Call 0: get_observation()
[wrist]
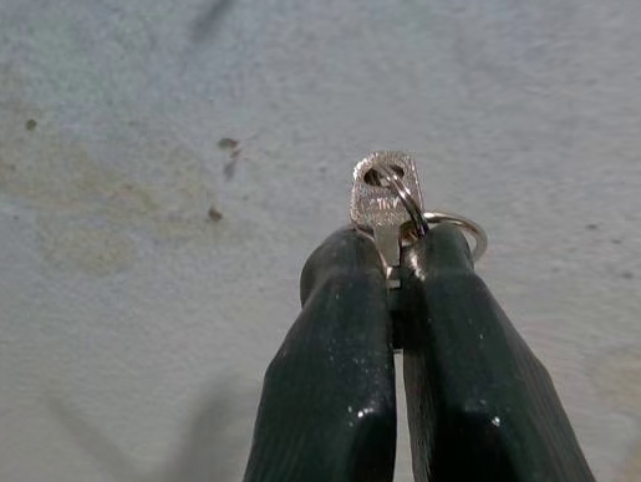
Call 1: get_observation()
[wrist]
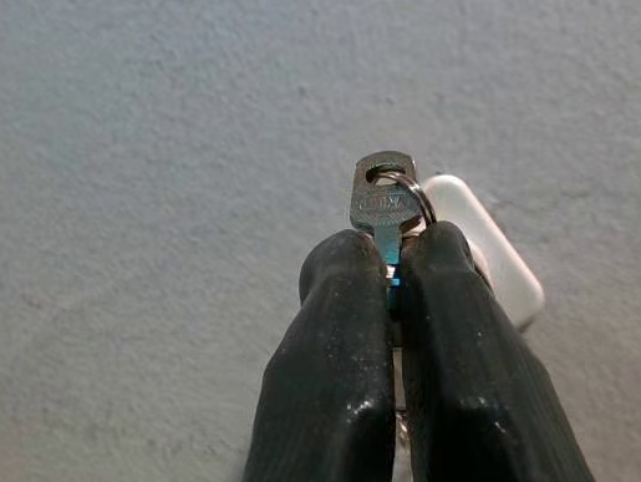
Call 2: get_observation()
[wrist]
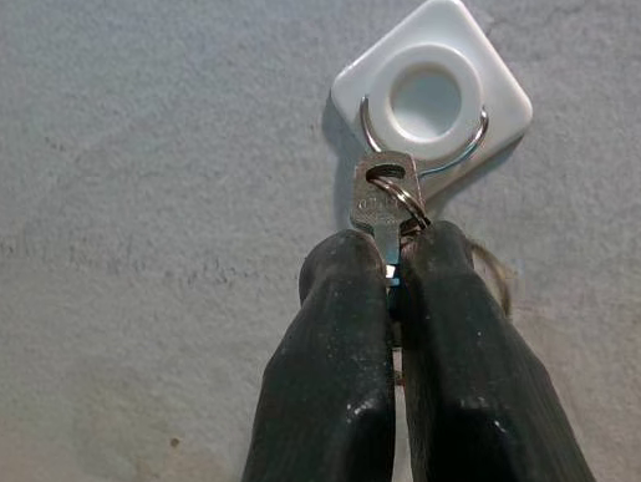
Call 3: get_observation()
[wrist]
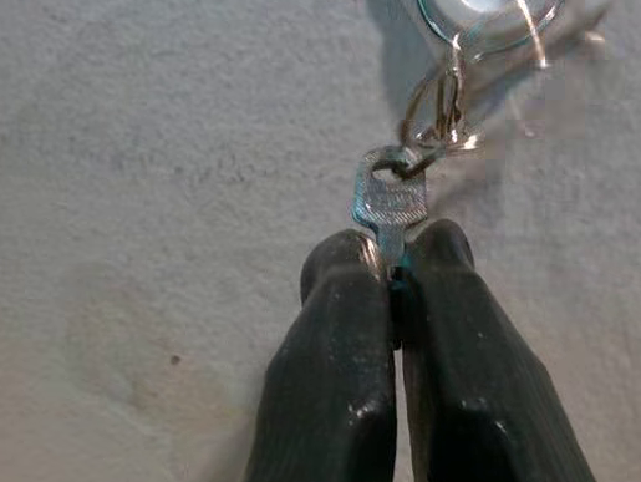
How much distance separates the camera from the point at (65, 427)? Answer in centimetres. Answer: 21.3
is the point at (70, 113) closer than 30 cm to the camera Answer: yep
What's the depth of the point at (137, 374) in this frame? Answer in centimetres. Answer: 18.8
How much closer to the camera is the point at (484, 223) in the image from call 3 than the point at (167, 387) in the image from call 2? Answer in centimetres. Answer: 6.3
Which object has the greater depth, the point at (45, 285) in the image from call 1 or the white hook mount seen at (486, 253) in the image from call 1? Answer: point at (45, 285) in the image from call 1
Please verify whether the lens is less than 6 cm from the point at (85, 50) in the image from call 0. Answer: nope
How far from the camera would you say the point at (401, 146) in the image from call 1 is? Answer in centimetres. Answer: 12.2
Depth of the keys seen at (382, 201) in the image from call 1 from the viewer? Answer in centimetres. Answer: 11.5
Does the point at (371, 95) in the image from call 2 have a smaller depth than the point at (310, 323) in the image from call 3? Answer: nope
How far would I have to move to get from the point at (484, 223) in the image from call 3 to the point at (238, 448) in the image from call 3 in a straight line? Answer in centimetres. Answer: 12.0
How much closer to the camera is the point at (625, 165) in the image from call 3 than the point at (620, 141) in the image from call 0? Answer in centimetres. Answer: 2.2
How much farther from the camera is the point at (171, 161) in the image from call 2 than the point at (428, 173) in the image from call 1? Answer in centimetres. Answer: 4.3
